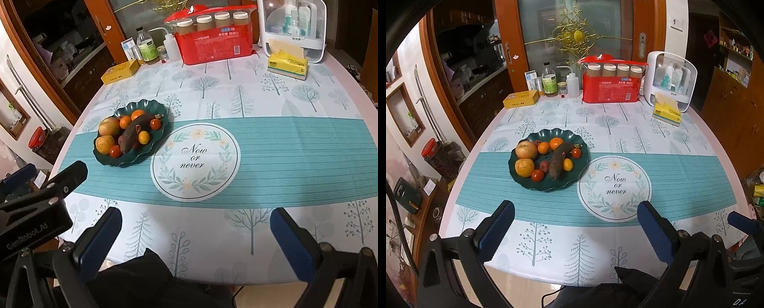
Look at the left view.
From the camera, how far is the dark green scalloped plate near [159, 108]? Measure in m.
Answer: ~0.495 m
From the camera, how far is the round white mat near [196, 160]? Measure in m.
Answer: ~0.385 m
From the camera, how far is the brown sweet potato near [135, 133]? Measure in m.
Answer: ~0.420 m
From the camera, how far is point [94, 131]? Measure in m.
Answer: ~0.565 m
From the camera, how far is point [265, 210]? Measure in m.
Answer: ~0.285 m
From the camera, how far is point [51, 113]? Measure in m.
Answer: ~1.231 m
